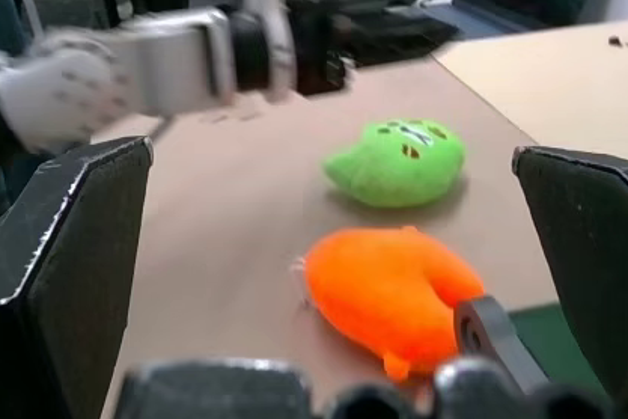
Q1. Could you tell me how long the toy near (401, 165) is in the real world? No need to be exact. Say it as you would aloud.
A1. ten centimetres

